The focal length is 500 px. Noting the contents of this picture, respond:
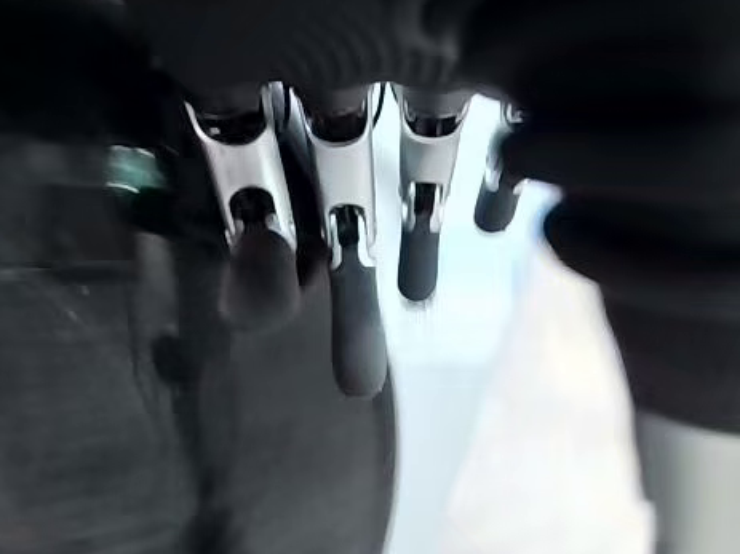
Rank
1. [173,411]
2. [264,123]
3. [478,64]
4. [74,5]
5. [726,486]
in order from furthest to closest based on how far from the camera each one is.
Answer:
[173,411] → [74,5] → [264,123] → [726,486] → [478,64]

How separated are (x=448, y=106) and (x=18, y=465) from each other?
17.3 cm

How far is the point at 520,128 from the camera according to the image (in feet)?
0.236

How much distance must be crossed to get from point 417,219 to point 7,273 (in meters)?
0.123

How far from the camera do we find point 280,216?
122 mm

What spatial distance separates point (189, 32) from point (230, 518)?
174 millimetres

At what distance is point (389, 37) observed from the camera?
0.228 feet

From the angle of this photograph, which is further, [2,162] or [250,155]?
[2,162]

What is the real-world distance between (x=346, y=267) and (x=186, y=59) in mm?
70

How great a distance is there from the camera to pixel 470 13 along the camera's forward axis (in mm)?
58

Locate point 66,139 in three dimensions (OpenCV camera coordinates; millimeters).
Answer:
(-86, -39, 152)

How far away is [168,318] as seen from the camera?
169 millimetres

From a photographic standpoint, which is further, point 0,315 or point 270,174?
point 0,315

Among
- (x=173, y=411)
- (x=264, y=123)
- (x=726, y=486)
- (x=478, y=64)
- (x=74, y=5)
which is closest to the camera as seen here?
(x=478, y=64)

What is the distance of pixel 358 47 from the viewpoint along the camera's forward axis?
7.4cm

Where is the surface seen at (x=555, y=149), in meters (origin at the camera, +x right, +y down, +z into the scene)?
(0.025, -0.017, 0.068)

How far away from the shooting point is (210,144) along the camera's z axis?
10.6 cm

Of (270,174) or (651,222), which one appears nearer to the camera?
(651,222)

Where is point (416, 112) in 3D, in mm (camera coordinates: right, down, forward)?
(11, -39, 121)

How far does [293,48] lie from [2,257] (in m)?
0.127

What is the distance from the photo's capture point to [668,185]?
6.1cm

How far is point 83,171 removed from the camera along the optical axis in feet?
0.508

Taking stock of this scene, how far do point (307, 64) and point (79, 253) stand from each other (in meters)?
0.115
